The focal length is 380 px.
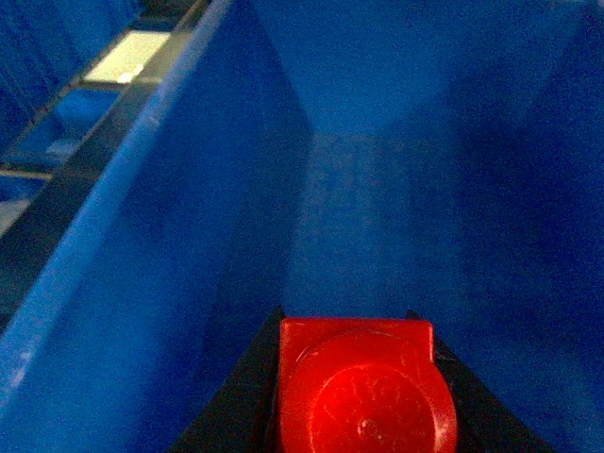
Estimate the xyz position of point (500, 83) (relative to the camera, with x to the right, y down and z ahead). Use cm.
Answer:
(21.3, -16.7, 41.4)

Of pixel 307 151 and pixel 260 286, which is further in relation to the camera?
pixel 307 151

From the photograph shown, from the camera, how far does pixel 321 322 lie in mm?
78

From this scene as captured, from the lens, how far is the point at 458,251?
1.225ft

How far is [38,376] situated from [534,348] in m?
0.339

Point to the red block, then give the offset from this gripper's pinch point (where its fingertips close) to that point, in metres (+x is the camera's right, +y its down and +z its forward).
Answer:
(359, 387), offset (0.000, 0.003, -0.038)

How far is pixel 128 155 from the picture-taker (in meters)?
0.200

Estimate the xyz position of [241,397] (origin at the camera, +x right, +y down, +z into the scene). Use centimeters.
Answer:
(-1.2, 2.9, 6.6)

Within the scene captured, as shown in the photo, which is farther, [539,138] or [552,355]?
[539,138]

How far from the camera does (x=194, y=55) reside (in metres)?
0.269

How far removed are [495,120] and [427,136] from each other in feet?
0.260

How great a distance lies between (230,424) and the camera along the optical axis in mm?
61

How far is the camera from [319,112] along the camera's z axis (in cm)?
46.9

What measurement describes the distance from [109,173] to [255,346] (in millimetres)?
154

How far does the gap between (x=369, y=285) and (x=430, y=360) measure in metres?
0.288

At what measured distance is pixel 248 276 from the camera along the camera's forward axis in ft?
1.174

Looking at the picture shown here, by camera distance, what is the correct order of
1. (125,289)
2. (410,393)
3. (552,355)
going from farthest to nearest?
(552,355) > (125,289) > (410,393)

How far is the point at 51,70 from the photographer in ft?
1.808
